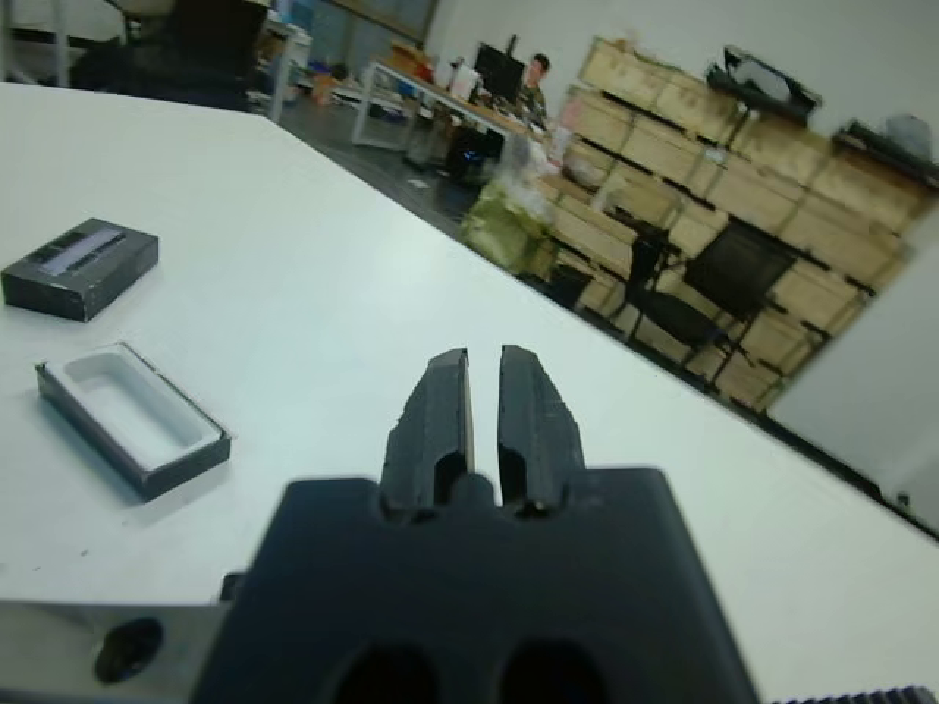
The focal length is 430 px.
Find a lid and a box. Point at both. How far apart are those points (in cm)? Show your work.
Lid: pixel (82, 267), depth ≈ 31.0 cm
Box: pixel (132, 417), depth ≈ 25.7 cm
Difference in the image plane ≈ 13.2 cm
Depth difference = 31.0 - 25.7 = 5.3 cm
Distance = √(difference in the image plane² + depth difference²) = √(13.2² + 5.3²) = 14.2 cm
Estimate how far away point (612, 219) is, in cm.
251.2
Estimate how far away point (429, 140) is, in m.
3.998
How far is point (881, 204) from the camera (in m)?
2.216
